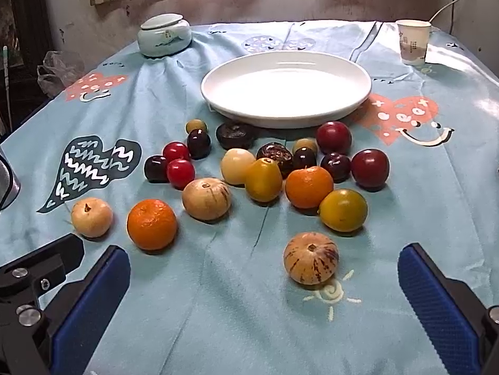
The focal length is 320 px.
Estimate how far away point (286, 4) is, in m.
1.26
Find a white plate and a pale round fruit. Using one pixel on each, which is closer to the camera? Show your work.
White plate: pixel (268, 88), depth ≈ 51.9 cm
Pale round fruit: pixel (312, 257), depth ≈ 22.5 cm
Depths: 22.5 < 51.9
Answer: pale round fruit
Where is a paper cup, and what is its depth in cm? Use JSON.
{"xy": [414, 33], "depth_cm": 54.4}
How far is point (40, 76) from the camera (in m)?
1.21
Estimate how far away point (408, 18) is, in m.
1.18
